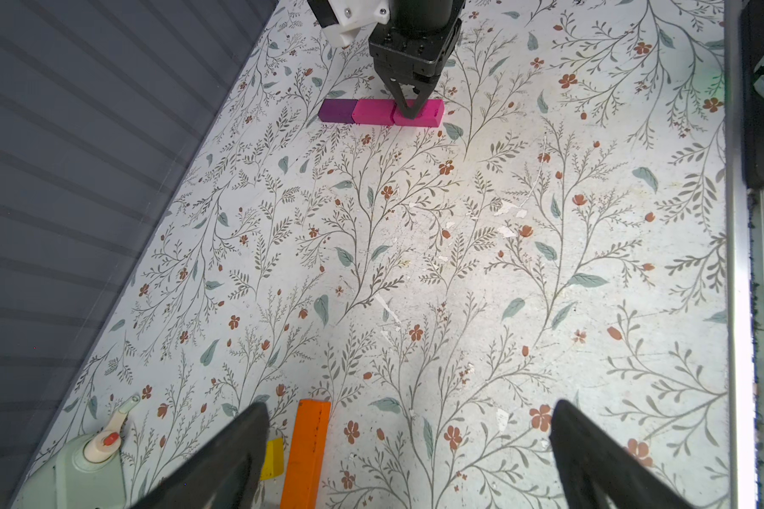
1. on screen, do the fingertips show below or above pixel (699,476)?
Above.
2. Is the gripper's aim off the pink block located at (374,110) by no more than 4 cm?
No.
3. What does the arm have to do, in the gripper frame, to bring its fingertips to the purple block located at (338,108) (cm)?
9.7 to the left; 7.5 up; 38.1 forward
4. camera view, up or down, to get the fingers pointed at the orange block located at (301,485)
down
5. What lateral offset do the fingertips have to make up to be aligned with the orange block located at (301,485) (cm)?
9.4 to the left
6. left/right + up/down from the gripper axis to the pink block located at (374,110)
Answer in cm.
4.2 to the left; 7.4 up
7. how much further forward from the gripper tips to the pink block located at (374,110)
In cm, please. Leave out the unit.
35.5
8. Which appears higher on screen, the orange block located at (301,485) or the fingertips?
The fingertips.
